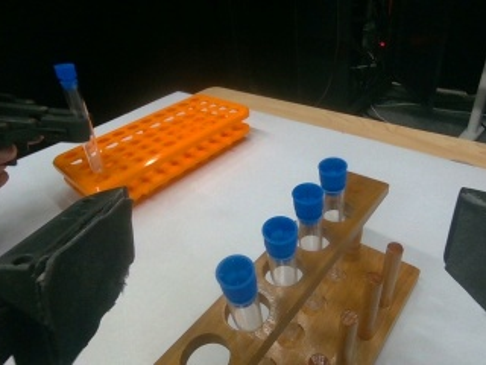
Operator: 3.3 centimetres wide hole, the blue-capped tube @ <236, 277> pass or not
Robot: Yes
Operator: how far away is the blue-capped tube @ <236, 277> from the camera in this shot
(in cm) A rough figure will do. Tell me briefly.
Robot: 14 centimetres, roughly.
